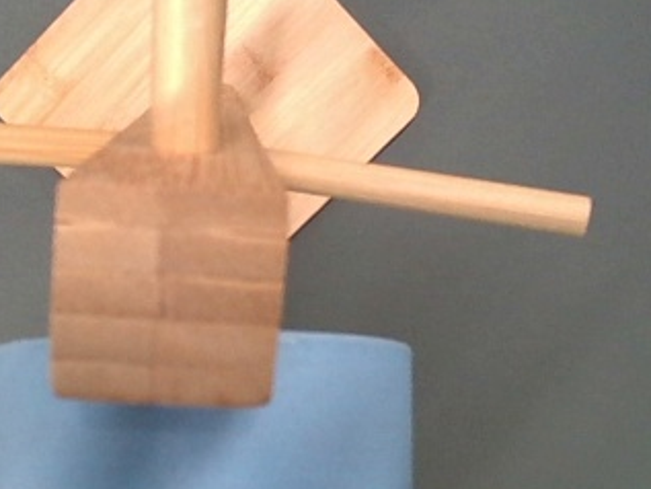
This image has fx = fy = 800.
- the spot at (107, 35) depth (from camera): 39 centimetres
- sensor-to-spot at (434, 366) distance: 46 centimetres
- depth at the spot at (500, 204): 19 centimetres
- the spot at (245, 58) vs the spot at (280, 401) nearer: the spot at (280, 401)
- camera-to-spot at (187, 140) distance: 10 centimetres
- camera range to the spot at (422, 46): 42 centimetres
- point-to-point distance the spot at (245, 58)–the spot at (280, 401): 30 centimetres
